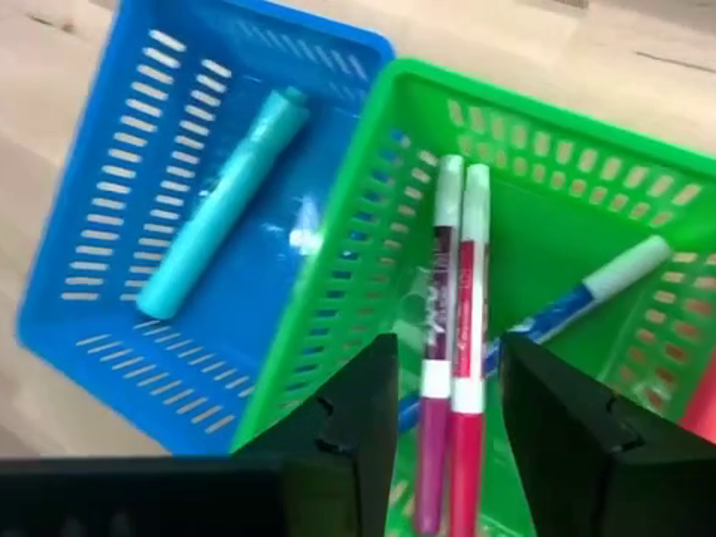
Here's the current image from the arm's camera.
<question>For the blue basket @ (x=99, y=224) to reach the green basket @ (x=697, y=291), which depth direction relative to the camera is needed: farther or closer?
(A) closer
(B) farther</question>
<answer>(A) closer</answer>
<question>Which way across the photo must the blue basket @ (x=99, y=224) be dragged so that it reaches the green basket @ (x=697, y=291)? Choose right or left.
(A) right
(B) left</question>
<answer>(A) right</answer>
